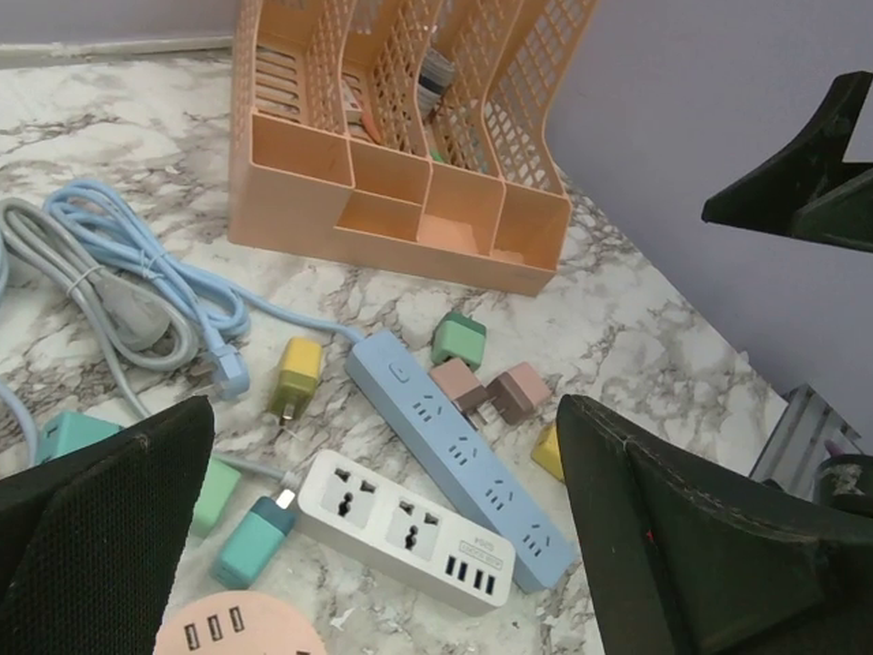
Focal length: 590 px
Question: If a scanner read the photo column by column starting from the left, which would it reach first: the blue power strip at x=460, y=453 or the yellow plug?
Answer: The yellow plug.

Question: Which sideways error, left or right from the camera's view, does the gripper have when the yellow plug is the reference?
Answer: Right.

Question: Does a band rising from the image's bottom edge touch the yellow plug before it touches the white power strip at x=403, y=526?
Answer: No.

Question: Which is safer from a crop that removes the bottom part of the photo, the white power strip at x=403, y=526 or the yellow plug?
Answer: The yellow plug.

